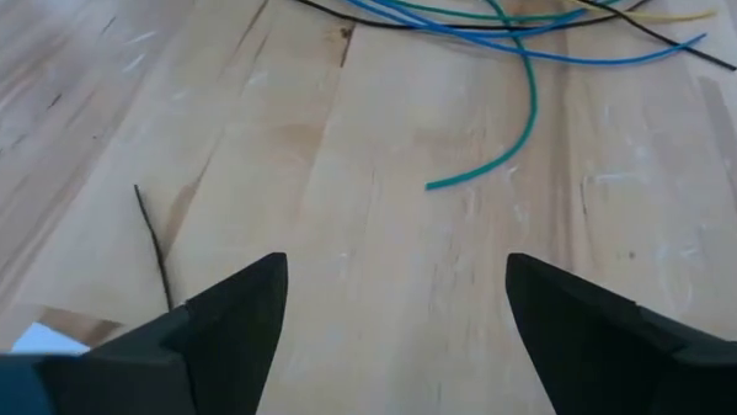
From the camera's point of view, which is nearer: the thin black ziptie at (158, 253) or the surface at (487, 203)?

the thin black ziptie at (158, 253)

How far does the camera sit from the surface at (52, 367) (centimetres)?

3.4 cm

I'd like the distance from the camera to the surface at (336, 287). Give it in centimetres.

15.8 cm

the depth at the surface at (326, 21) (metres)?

0.226 m

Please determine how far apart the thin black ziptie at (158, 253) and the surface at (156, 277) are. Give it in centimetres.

1.0 cm

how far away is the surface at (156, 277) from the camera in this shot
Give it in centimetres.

14.8 cm

